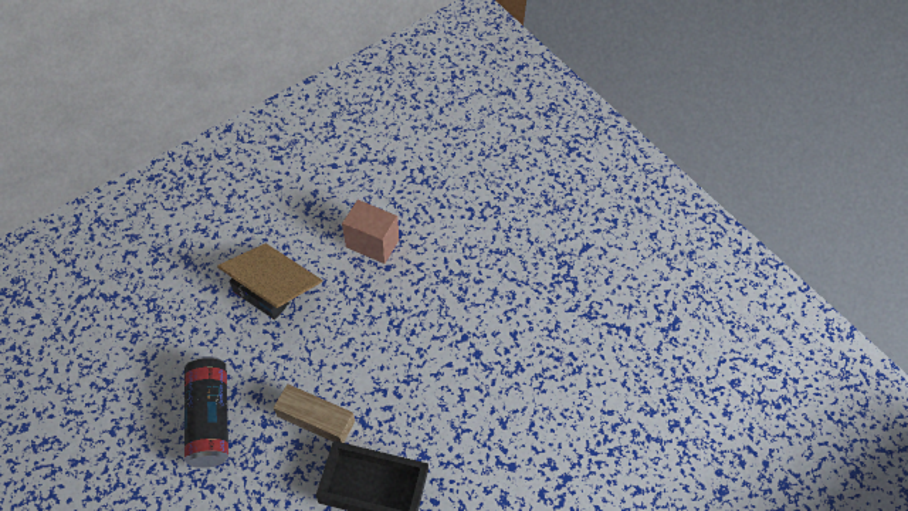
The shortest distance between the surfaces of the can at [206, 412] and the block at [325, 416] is 5.9 centimetres.
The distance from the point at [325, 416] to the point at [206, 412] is 14.8 centimetres.
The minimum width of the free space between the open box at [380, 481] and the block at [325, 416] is 0.6 centimetres.
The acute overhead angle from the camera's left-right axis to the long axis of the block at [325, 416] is 24°.
